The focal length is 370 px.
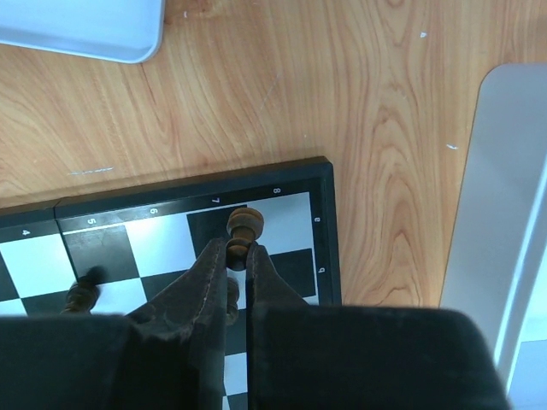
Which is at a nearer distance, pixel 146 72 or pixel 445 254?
pixel 146 72

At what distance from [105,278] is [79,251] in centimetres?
2.0

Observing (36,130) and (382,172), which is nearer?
(36,130)

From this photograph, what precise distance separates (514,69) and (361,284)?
14.4cm

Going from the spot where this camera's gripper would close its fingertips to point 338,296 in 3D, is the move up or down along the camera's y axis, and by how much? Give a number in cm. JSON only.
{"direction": "down", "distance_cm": 3.7}

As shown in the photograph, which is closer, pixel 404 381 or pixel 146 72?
pixel 404 381

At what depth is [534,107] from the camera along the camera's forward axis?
6.74 inches

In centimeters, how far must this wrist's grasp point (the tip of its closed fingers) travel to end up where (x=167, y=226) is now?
5.6

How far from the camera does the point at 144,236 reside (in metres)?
0.187

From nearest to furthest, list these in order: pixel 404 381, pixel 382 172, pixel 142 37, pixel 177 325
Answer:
pixel 404 381 < pixel 177 325 < pixel 142 37 < pixel 382 172

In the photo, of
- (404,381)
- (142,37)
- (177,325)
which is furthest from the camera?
(142,37)

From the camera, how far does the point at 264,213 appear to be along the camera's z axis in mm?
193

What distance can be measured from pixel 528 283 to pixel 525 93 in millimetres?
89

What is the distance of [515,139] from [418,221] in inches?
2.71

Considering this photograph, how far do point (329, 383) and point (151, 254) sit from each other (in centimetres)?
17.5

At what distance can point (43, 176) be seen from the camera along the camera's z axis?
7.21 inches

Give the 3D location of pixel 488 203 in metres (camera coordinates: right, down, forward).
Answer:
(0.115, -0.001, 0.203)

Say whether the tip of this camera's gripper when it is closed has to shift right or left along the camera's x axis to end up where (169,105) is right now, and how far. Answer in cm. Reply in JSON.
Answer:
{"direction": "left", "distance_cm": 3.8}

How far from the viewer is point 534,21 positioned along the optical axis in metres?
0.197

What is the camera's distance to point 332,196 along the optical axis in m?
0.196

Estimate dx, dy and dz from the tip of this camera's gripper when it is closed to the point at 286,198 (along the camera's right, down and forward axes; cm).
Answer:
(2.1, -2.0, 4.3)

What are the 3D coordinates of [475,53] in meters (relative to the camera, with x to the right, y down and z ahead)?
(0.106, -0.080, 0.198)

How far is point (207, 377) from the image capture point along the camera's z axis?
7.1 centimetres

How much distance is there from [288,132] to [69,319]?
173 millimetres

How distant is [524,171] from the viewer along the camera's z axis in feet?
0.584

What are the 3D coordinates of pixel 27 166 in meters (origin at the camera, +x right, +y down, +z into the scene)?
(-0.127, -0.020, 0.180)

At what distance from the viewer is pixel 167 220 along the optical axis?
0.186m
